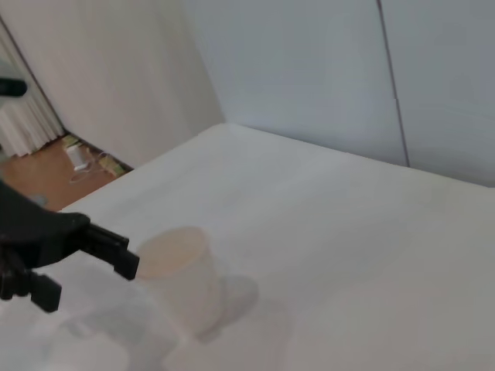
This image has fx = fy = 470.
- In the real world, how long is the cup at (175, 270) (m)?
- It's 0.096m long.
